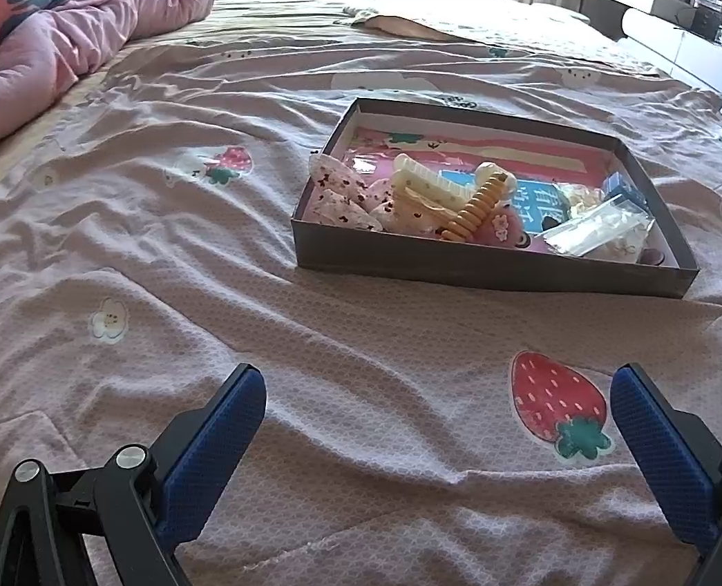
In the depth comparison of the surface at x=314, y=554 and the surface at x=336, y=14, the closer one is the surface at x=314, y=554.
The surface at x=521, y=382 is at a depth of 227 millimetres.
Comparing the surface at x=215, y=68 and the surface at x=90, y=289, the smaller distance from the camera belongs to the surface at x=90, y=289.
In camera coordinates, the surface at x=614, y=243 has a depth of 278 millimetres.
